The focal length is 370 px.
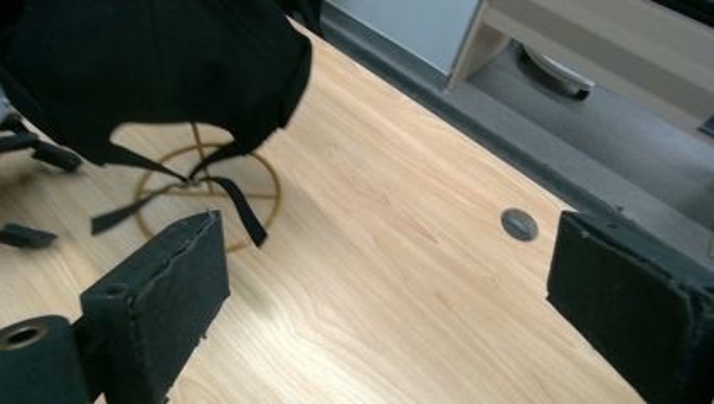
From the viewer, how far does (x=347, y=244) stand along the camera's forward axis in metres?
0.405

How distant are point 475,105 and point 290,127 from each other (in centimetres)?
127.4

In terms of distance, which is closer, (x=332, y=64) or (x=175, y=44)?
(x=175, y=44)

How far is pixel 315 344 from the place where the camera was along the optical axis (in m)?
0.338

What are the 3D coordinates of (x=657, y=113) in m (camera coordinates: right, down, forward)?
(0.977, -0.286, 1.178)

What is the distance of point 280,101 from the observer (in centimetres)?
27.2

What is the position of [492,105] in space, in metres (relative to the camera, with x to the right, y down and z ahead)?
(0.594, -0.421, 1.593)

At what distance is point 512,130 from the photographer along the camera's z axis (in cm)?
151.3

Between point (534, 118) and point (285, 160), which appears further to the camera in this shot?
point (534, 118)

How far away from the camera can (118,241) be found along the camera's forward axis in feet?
1.197

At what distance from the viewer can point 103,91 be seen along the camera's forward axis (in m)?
0.215

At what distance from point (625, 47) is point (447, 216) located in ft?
3.655

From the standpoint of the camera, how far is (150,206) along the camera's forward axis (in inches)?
15.47

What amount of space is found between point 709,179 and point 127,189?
2.085m

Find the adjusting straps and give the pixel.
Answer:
[241,206]

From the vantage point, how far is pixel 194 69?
221mm

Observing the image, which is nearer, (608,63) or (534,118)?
(608,63)

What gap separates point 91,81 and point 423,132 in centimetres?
41.2
